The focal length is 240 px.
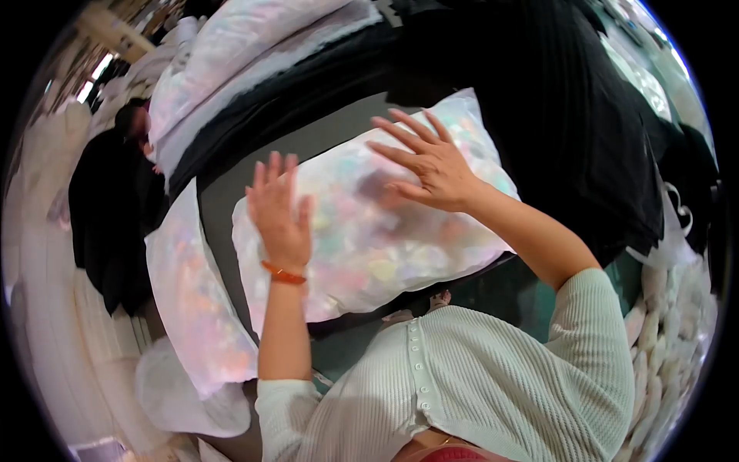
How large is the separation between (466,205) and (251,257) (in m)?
0.386

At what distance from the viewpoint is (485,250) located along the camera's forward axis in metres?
0.376

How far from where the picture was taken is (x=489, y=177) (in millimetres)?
346

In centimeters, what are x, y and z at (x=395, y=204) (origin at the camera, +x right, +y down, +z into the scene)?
(4.3, -5.4, 34.6)

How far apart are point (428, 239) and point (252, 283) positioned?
336 mm

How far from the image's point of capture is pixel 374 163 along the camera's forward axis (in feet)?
1.163

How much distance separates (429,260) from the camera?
0.357m

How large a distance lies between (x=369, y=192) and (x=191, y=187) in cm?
63.2

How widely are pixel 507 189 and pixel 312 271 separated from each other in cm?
37.4

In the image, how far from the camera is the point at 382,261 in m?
0.362

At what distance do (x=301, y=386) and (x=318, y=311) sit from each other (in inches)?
6.27

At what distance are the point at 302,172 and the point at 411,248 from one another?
23.2cm

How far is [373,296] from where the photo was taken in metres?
0.383

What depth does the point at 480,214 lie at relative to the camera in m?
0.273

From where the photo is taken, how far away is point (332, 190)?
0.376m

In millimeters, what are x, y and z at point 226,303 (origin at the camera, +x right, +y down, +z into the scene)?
(-381, 169, 548)

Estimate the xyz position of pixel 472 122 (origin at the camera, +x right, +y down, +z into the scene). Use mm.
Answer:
(209, -235, 390)

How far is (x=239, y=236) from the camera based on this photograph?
1.480 ft
